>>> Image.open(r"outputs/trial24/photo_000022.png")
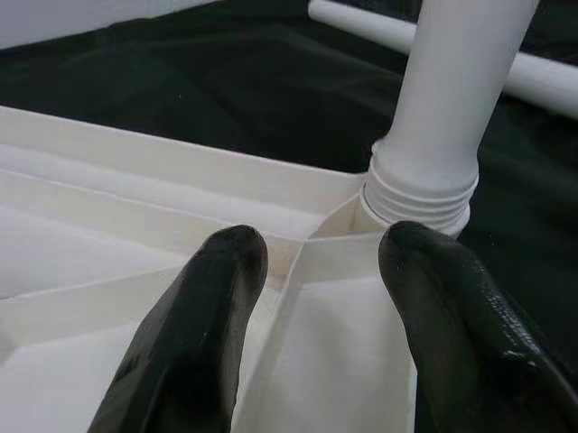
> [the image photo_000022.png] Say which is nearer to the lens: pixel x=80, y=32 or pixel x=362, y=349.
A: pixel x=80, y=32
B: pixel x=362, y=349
B: pixel x=362, y=349
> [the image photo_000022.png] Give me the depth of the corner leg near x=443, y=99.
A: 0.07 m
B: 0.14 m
B: 0.14 m
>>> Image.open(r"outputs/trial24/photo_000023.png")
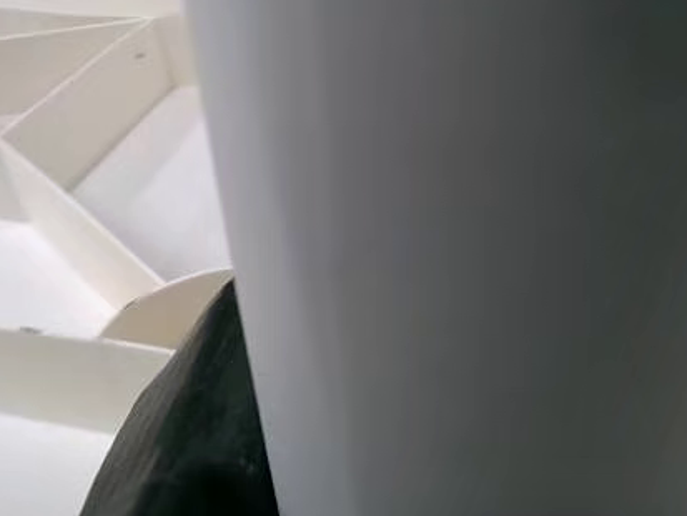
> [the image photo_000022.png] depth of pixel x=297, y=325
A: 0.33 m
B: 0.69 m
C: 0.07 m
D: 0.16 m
D: 0.16 m
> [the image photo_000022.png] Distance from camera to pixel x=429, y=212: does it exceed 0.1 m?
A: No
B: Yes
B: Yes
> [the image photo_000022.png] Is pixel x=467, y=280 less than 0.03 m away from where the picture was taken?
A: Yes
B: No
B: No
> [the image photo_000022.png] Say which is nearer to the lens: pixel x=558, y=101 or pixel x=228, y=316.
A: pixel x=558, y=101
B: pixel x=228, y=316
B: pixel x=228, y=316
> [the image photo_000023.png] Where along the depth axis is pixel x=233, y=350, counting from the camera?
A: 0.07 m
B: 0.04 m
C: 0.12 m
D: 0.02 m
A: 0.07 m
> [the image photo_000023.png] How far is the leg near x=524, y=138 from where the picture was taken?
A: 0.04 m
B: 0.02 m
A: 0.04 m
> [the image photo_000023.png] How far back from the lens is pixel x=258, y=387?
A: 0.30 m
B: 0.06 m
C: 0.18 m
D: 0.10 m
B: 0.06 m
